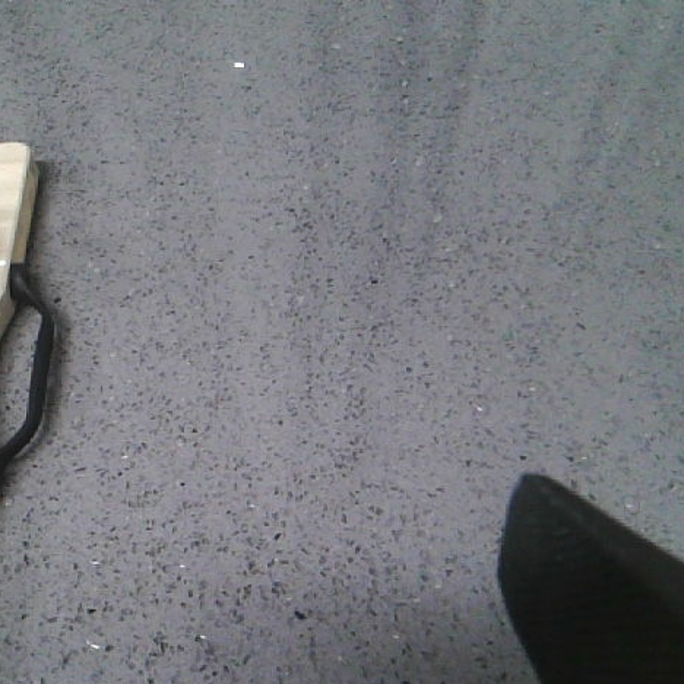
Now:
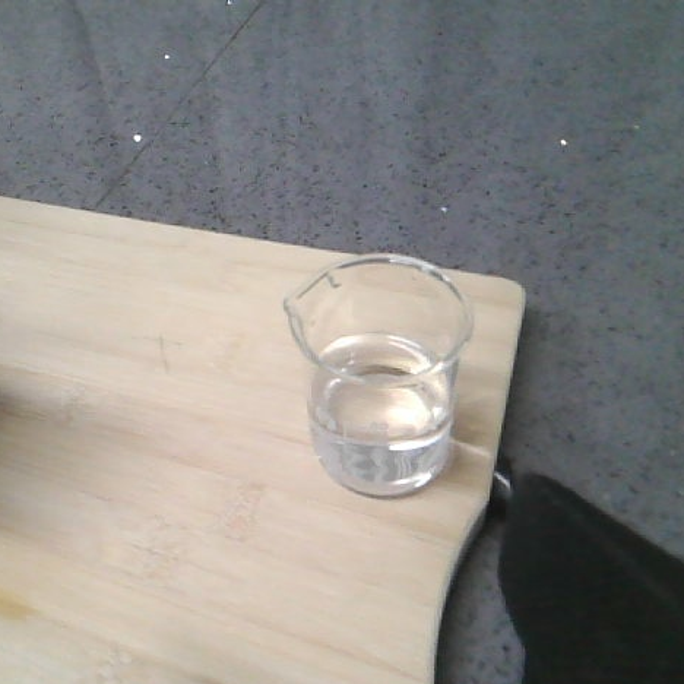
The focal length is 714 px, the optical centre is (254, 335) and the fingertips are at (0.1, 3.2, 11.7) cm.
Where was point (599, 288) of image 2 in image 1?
[96, 135]
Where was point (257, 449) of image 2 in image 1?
out of view
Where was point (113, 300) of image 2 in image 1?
out of view
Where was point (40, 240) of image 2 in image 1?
out of view
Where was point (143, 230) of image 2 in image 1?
out of view
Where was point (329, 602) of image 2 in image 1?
out of view
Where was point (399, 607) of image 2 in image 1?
out of view
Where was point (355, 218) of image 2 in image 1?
out of view
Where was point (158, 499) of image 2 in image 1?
out of view
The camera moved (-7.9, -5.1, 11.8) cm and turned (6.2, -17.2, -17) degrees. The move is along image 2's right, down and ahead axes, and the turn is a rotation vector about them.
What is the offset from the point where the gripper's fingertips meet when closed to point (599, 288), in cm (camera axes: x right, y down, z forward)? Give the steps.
In image 1: (96, 135)
Lens distortion: small
Corrected for the turn = (96, 135) rotated by (-6.2, 17.2, 17) degrees = (363, 212)
Parallax in x = 363 − 599 = -236 px
Pixels from centre = 363 − 254 = 109 px
Depth = (focal length × move right − pixels from centre × move ahead) ÷ parallax = (714 × (-7.9) − 109 × 11.8) ÷ (-236) = (-5640.6 − 1286.2) ÷ (-236) = -6926.8 ÷ (-236) = 29.4 cm
Right of the camera = (x − centre x) × depth ÷ focal length = (599 − 254) × 29.4 ÷ 714 = 14.2 cm
Down from the camera = (y − centre y) × depth ÷ focal length = (288 − 335) × 29.4 ÷ 714 = -1.9 cm
Offset = (right, down, depth) − fingertips = (14.2, -1.9, 29.4) − (0.1, 3.2, 11.7) = (14.1, -5.1, 17.7) cm
Would the fingertips close on that exact spot? no
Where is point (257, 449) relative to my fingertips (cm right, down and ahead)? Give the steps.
In image 1: out of view, so can't triangulate
Depth by eye ≈ 23.9 cm
Right of the camera = (x − centre x) × depth ÷ focal length = (257 − 254) × 23.9 ÷ 714 = 0.1 cm
Down from the camera = (y − centre y) × depth ÷ focal length = (449 − 335) × 23.9 ÷ 714 = 3.8 cm
Offset = (right, down, depth) − fingertips = (0.1, 3.8, 23.9) − (0.1, 3.2, 11.7) = (0.0, 0.6, 12.2) cm
Would the fingertips close on that exact spot? no
